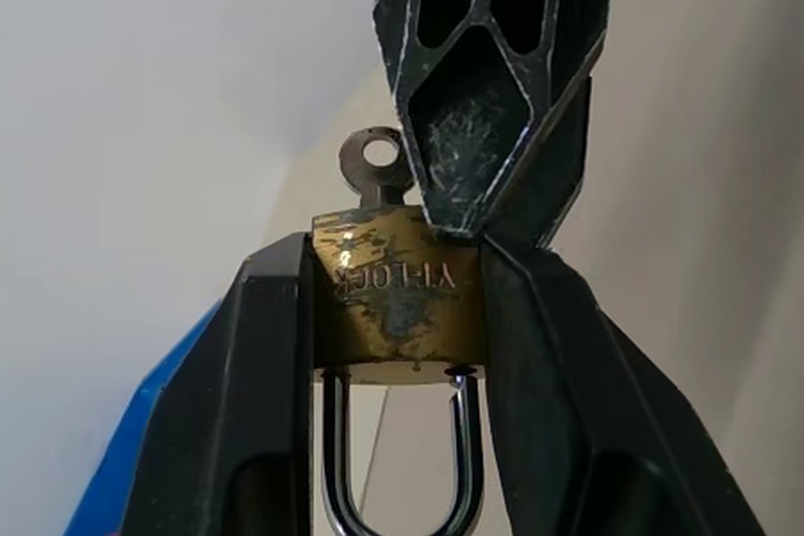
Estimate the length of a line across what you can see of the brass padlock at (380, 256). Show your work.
True size ~ 2.0 cm
Edges: (320, 258), (477, 254)
Size in pixels = sqrt((477 - 320)**2 + (258 - 254)**2) = 157 px
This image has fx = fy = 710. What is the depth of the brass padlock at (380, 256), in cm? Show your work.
Distance from the camera = focal length * true size / size in pixels = 710 * 2.0 / 157 = 9.0 cm
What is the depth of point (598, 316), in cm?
7.2
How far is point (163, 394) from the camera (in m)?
0.067
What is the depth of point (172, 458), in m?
0.061
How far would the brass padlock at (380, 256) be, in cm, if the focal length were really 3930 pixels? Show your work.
Distance from the camera = focal length * true size / size in pixels = 3930 * 2.0 / 157 = 50.1 cm
